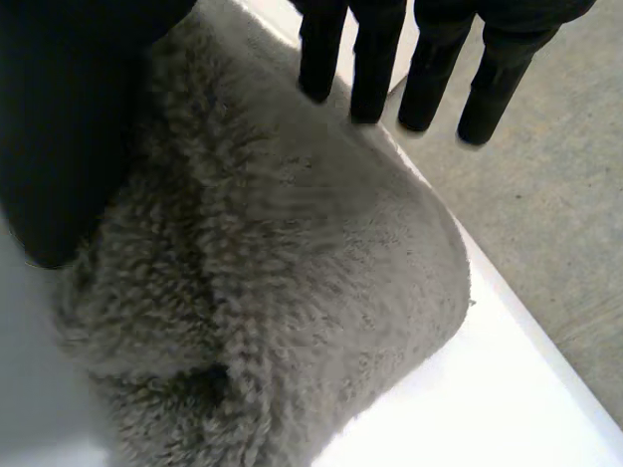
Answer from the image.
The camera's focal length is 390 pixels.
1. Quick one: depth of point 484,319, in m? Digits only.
0.359
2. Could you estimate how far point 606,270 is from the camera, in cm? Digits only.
54.9
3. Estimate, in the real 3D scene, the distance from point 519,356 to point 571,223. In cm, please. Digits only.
32.1
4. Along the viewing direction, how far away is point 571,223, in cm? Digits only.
58.8
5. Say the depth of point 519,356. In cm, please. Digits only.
36.9
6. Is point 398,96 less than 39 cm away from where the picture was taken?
no
